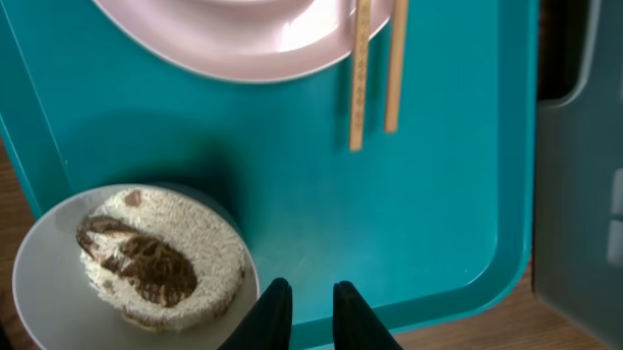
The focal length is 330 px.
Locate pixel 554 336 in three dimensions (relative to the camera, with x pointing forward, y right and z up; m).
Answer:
(0.274, 0.205, -0.136)

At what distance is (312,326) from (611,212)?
0.199 meters

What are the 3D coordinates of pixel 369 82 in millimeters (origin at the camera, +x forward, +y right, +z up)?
(200, 35, 56)

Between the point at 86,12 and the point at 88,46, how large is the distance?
0.055 ft

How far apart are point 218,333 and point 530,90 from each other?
9.71 inches

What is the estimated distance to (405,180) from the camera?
0.220 metres

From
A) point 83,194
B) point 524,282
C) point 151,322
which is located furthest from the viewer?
point 524,282

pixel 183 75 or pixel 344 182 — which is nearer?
pixel 183 75

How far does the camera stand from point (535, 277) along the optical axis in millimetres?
254

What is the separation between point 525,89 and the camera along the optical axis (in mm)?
200

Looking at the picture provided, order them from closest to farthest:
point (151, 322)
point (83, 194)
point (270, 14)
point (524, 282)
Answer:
point (83, 194) → point (270, 14) → point (151, 322) → point (524, 282)

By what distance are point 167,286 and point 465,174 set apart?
7.85 inches

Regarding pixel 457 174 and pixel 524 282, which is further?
pixel 524 282

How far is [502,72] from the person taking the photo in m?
0.207

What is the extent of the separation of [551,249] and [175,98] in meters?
0.272

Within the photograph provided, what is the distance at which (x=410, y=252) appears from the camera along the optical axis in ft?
0.767

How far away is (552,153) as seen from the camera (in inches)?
8.47

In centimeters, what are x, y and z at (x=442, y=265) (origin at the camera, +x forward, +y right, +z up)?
(23.9, 9.5, -6.6)

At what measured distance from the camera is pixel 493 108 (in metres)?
0.214

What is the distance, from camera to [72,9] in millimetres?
174

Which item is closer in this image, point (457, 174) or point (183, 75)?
point (183, 75)

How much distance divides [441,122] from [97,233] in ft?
0.701

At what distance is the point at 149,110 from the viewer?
191 millimetres
